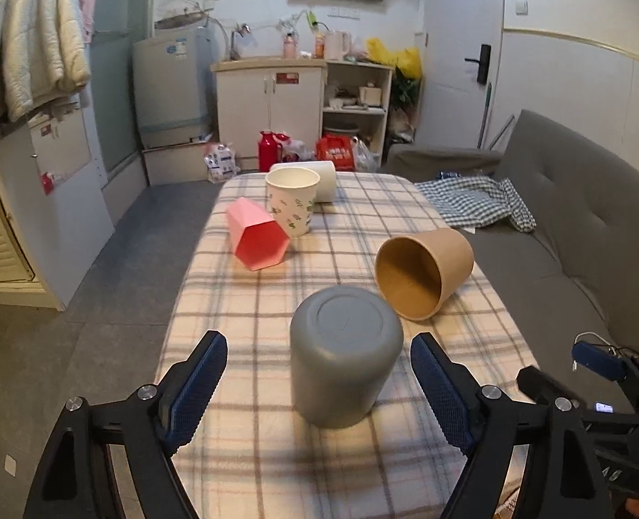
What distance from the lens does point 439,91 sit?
1569 mm

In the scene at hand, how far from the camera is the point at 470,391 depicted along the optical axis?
2.85 inches

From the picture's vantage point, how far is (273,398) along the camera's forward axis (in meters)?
0.210

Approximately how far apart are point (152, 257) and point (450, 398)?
131.7cm

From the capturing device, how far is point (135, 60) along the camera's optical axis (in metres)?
1.147

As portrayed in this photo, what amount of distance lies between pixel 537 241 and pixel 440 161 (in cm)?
51.2

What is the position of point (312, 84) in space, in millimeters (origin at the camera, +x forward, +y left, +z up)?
(1579, 42, 1138)

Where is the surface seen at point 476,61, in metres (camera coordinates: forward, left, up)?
(1.081, -0.868, 1.098)

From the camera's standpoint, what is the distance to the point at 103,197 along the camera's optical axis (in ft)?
3.872

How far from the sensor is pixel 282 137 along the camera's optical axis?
4.954 ft

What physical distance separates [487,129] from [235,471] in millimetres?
1655

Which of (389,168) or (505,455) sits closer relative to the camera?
(505,455)

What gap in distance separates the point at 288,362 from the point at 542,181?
1.104 m

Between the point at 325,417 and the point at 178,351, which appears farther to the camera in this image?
the point at 178,351

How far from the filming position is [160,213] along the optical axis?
4.659 ft

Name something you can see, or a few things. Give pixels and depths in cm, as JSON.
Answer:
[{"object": "plaid cloth", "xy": [246, 464], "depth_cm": 16.3}, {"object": "grey cup", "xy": [345, 357], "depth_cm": 14.0}]

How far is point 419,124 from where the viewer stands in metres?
1.949
